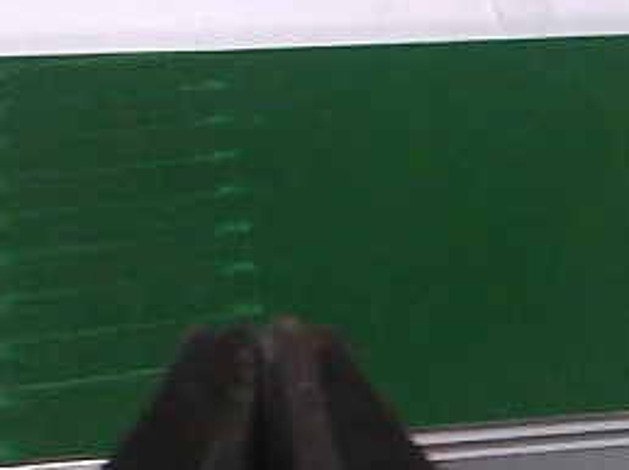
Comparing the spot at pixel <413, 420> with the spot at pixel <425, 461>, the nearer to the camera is the spot at pixel <425, 461>.
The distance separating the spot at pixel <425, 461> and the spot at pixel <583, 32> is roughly 480mm.
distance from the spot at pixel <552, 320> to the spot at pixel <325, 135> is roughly 95mm
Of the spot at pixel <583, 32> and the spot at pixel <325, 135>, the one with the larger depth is the spot at pixel <583, 32>.
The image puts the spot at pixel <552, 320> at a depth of 376mm.
